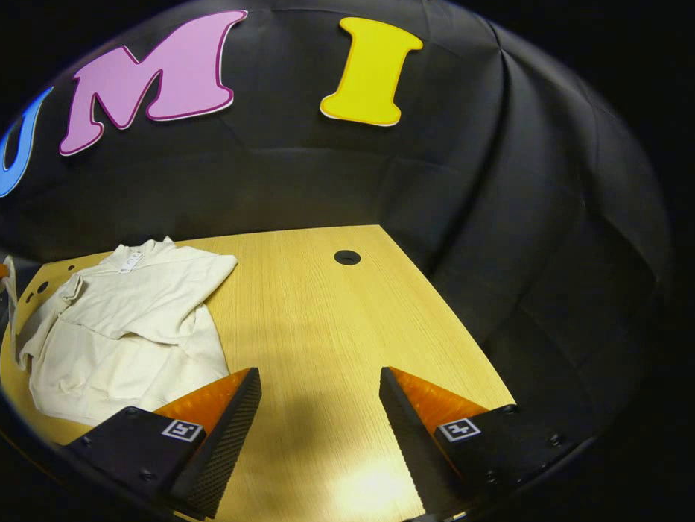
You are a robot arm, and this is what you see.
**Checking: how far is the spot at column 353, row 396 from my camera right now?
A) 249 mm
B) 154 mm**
A

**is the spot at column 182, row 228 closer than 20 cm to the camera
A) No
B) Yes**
A

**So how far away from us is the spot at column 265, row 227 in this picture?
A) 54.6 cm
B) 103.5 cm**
A

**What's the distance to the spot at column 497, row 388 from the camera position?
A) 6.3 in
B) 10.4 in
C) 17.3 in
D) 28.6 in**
B

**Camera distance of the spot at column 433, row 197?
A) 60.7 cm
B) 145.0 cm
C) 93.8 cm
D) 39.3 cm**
A

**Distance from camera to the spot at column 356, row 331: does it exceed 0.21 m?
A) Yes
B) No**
A

